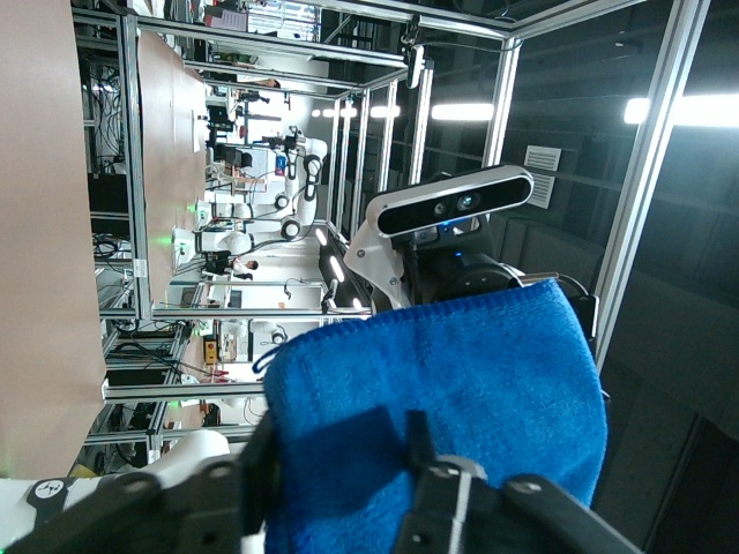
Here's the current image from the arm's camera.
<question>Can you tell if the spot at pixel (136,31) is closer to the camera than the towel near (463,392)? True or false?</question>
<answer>False</answer>
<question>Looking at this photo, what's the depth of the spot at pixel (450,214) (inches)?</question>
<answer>Seen from the camera, the spot at pixel (450,214) lies at a depth of 12.2 in.</answer>
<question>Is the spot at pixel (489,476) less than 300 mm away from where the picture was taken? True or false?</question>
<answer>True</answer>
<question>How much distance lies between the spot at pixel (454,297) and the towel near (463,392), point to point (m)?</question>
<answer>Going straight from the spot at pixel (454,297) to the towel near (463,392) covers 0.150 m.</answer>
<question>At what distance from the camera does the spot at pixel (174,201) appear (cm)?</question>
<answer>The distance between the lens and the spot at pixel (174,201) is 245.4 cm.</answer>
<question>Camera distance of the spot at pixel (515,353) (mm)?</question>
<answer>The estimated depth of the spot at pixel (515,353) from the camera is 175 mm.</answer>
